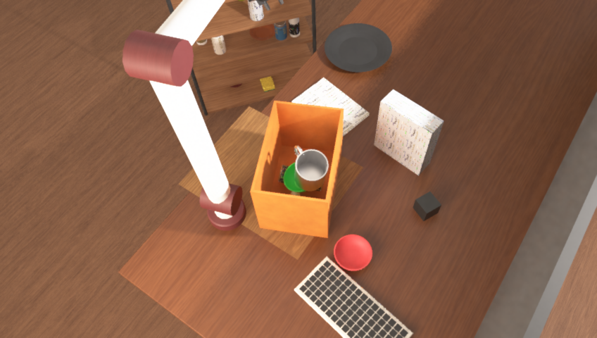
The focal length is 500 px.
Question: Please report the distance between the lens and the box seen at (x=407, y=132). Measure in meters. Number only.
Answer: 1.40

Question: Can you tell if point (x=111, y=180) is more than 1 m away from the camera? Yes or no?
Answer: Yes.

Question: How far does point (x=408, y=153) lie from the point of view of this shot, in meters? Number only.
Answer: 1.47

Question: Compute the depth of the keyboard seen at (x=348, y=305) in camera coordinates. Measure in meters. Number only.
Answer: 1.30

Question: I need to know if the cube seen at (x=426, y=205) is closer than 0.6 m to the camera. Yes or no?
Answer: No.

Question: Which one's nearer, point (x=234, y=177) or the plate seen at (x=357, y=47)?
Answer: point (x=234, y=177)

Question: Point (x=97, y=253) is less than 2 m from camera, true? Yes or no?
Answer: No.

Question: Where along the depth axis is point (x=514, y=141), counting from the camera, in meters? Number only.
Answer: 1.57

